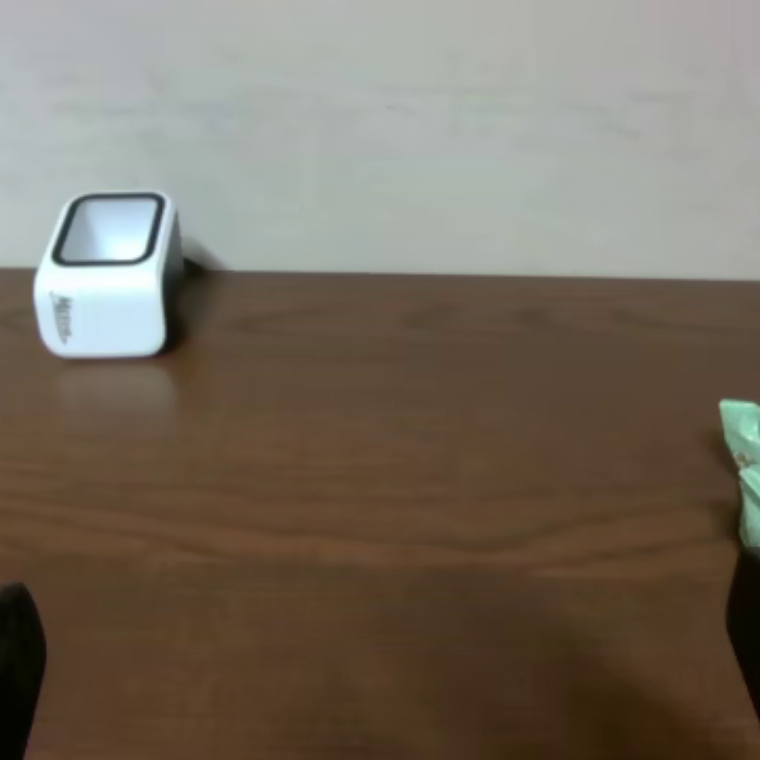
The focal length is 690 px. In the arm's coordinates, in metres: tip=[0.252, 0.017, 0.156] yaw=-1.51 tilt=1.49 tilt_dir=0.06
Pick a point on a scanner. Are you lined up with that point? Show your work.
Scanner: pixel (108, 275)
Going straight down, the gripper lands: below the image
Error right in the image ≈ -0.171 m
Error up in the image ≈ 0.360 m
Image right, in the arm's axes = (cos(yaw), sin(yaw)) = (cos(-1.51), sin(-1.51)) = (0.061, -0.998)
Image up, in the arm's axes = (-sin(yaw), cos(yaw)) = (0.998, 0.061)
Move = error right × image right + error up × image up = -0.171 × (0.061, -0.998) + 0.360 × (0.998, 0.061) = (0.349, 0.193) m
Target = tip + move = (0.252, 0.017) + (0.349, 0.193) = (0.601, 0.210) m
Length of the move = √(0.349² + 0.193²) = 0.399 m
Lined up (within 0.02 m)? 0.399 ≥ 0.02, so no
